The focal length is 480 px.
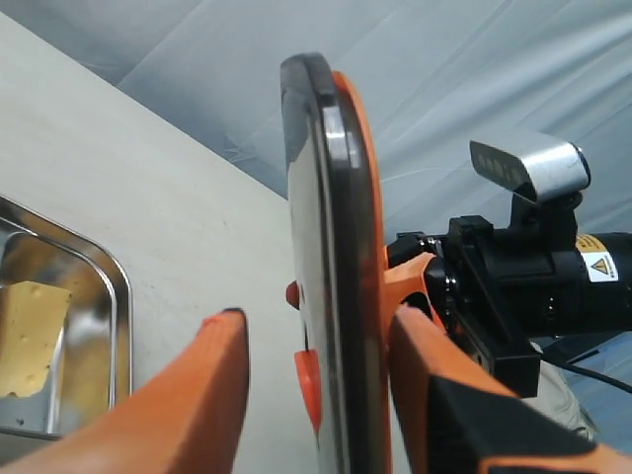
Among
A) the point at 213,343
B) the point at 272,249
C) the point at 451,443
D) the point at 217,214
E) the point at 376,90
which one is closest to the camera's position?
the point at 451,443

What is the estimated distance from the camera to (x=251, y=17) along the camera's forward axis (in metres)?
0.777

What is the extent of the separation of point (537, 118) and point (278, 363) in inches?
35.08

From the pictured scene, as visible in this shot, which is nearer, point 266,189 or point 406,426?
point 406,426

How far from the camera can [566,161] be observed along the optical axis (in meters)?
0.254

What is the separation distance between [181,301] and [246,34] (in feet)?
1.562

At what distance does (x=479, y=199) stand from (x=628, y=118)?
0.411 m

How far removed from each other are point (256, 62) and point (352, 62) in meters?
0.177

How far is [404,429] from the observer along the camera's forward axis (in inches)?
4.19

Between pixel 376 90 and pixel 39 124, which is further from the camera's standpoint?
pixel 376 90

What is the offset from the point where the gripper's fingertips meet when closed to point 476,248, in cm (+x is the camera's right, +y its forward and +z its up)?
(9.2, 16.4, 1.3)

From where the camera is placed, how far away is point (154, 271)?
518 mm

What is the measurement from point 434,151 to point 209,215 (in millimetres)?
639

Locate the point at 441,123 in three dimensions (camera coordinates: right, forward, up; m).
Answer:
(0.281, 1.077, 0.202)

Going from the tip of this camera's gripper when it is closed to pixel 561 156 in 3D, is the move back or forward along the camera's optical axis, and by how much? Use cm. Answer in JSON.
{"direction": "forward", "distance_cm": 13.5}

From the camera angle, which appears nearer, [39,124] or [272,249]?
[39,124]

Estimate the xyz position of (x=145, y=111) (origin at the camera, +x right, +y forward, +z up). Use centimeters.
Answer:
(-25.8, 74.6, 15.9)

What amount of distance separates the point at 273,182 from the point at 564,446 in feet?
3.367

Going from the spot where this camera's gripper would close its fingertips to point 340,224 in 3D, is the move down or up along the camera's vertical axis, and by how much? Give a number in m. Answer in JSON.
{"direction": "up", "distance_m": 0.030}

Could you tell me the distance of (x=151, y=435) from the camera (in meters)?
0.067

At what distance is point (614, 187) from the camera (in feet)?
4.811

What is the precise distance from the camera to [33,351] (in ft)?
1.057

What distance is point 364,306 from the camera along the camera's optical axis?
9.3 centimetres

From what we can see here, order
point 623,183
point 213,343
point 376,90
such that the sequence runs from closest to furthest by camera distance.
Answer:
point 213,343
point 376,90
point 623,183

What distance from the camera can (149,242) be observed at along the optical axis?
54.2cm

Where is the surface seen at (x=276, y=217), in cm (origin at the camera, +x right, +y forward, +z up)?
(-7.3, 91.8, -0.5)

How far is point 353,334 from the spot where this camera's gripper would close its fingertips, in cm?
2.8
